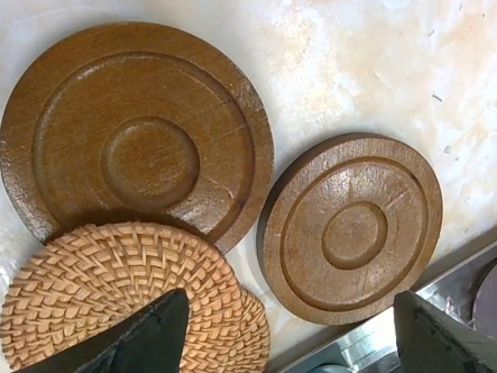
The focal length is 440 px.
- Are the gripper and the woven straw coaster at pixel <97, 274> aligned to within 4cm? Reply YES or NO.
- NO.
- Figure out whether the brown ringed coaster at pixel <351, 220> lies left or right of the hand.
- Right.
